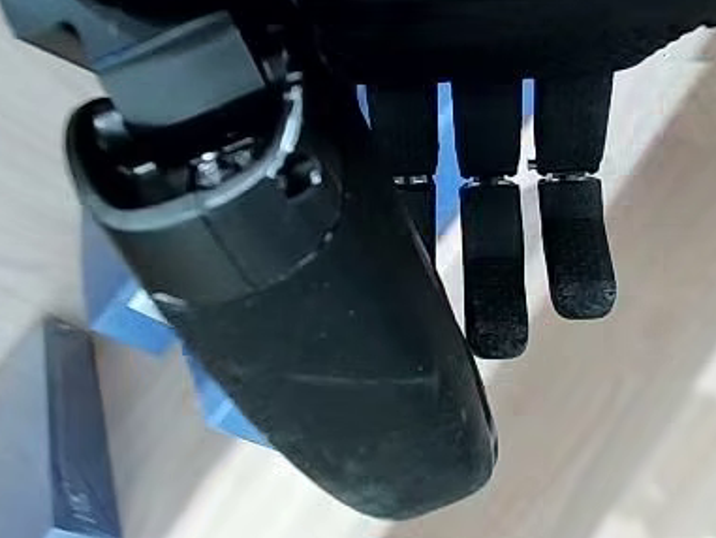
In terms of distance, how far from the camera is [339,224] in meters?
0.06

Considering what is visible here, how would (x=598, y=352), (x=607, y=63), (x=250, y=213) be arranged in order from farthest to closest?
(x=598, y=352) > (x=607, y=63) > (x=250, y=213)

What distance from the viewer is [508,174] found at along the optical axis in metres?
0.14

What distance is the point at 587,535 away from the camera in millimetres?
477

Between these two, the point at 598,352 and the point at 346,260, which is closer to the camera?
the point at 346,260

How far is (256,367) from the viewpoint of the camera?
71mm

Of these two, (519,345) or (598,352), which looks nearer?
(519,345)

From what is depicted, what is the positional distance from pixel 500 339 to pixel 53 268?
397 millimetres

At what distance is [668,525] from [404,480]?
455mm

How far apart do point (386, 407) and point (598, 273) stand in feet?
0.26

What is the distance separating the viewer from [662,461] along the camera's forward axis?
1.499 ft

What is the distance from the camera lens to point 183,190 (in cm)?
5.7

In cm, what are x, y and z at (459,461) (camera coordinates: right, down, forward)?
(1.6, 2.9, 8.8)

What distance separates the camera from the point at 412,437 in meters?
0.08

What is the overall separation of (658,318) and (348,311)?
1.692 ft

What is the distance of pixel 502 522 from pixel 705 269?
0.29 metres

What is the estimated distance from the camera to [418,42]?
0.214 ft

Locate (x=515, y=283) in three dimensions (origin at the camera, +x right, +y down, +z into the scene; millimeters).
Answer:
(39, 3, 137)

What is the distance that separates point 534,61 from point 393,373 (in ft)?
0.16

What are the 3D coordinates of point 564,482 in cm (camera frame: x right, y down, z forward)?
(18.4, 18.8, 50.7)

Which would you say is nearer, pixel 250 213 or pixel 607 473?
pixel 250 213

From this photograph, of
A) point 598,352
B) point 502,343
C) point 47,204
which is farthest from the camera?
point 598,352

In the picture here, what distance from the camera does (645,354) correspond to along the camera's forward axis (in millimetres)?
498
